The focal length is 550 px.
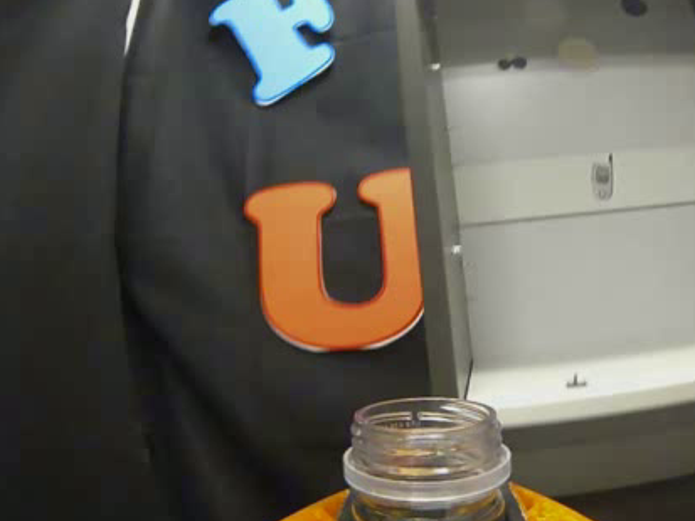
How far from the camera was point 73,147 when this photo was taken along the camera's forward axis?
0.837m

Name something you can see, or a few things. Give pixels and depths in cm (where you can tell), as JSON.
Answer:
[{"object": "open cabinet", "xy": [552, 147], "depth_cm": 55.6}, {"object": "white shelf", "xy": [689, 363]}]

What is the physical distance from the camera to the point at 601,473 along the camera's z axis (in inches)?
20.38

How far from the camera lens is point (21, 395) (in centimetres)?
70.2

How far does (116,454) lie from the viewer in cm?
80.7

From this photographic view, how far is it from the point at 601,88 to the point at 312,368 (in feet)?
2.009

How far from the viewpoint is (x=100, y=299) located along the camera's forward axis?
84.9 cm

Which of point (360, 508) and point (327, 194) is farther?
point (327, 194)

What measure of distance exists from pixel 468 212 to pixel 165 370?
24.16 inches

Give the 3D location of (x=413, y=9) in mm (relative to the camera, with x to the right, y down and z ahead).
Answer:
(40, -204, 345)

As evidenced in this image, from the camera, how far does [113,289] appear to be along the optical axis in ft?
2.861

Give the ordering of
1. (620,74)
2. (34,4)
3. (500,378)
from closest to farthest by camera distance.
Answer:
(500,378), (620,74), (34,4)

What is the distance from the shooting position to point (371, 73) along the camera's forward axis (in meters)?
0.841

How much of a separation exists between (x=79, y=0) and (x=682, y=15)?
1.025 metres

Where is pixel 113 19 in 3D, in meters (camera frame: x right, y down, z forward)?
(-0.494, -0.535, 0.911)

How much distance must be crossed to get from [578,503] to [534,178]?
0.417 m

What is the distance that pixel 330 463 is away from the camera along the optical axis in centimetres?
80.6

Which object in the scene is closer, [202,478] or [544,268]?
[544,268]
